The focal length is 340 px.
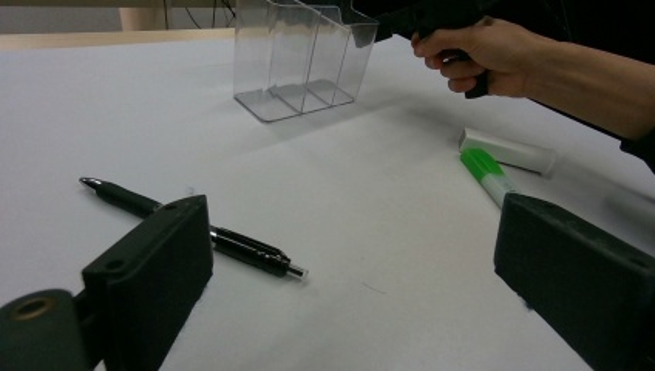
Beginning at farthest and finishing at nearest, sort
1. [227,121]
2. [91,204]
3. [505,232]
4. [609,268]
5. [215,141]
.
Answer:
[227,121], [215,141], [91,204], [505,232], [609,268]

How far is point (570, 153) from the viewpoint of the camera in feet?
1.304

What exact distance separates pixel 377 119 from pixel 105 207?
0.261m

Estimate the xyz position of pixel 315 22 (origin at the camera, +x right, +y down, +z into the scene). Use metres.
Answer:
(-0.009, -0.132, 0.270)

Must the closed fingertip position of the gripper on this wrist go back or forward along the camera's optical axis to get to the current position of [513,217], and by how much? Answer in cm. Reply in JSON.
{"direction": "back", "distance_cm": 2.8}

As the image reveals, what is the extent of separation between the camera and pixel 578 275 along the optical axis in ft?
0.225

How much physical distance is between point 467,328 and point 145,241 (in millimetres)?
182

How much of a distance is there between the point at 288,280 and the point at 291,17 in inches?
7.52

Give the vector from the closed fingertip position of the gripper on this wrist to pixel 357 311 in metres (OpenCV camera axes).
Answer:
(0.007, 0.061, 0.069)

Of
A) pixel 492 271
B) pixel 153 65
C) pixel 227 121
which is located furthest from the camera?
pixel 153 65

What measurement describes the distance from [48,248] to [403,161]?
26.0 centimetres

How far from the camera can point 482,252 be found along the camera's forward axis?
23.8 cm

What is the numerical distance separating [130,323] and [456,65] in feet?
1.170

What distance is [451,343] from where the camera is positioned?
0.588 ft

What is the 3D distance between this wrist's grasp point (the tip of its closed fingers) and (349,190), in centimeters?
14.6

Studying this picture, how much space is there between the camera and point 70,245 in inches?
6.94

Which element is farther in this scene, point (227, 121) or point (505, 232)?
point (227, 121)

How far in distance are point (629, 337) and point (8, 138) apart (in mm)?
322

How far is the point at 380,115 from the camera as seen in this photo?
0.372m

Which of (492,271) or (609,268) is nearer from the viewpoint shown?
(609,268)

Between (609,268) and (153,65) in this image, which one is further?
(153,65)

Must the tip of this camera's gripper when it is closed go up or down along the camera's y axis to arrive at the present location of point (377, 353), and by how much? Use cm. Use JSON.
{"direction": "down", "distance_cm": 7.6}

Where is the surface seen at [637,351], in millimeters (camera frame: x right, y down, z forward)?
(57, 30, 61)

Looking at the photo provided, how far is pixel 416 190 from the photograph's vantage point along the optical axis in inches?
10.93

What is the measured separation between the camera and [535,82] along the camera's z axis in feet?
1.035

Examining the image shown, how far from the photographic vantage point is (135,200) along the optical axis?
0.197 meters

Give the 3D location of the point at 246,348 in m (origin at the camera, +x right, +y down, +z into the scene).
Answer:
(-0.038, 0.076, 0.155)
